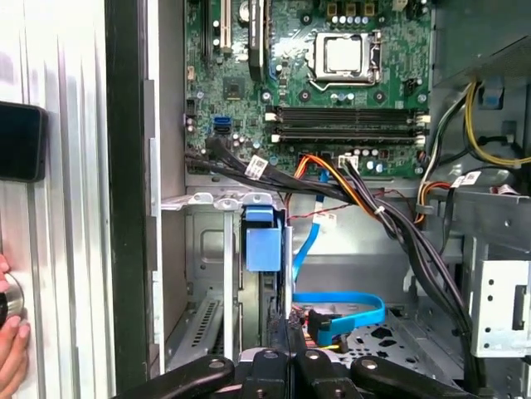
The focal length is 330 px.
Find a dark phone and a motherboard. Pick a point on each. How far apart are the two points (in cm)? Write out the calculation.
Dark phone: pixel (22, 122), depth ~ 33.8 cm
Motherboard: pixel (292, 79), depth ~ 32.7 cm
Gap across the image ~ 28.2 cm
Depth gap = 33.8 - 32.7 = 1.1 cm
Total distance = sqrt(gap across the image**2 + depth gap**2) = sqrt(28.2**2 + 1.1**2) = 28.2 cm
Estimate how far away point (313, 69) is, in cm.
32.5
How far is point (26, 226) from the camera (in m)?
0.36
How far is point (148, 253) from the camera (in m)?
0.19
